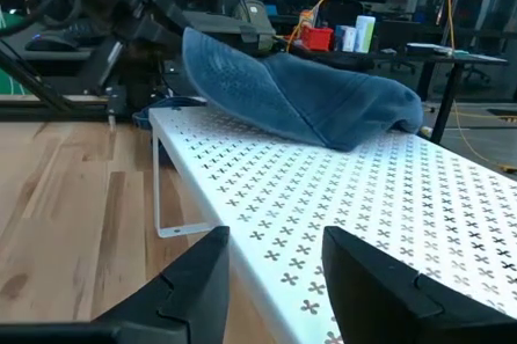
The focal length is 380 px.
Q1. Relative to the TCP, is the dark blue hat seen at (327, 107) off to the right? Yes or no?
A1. yes

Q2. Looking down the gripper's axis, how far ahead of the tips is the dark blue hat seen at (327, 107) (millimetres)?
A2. 189

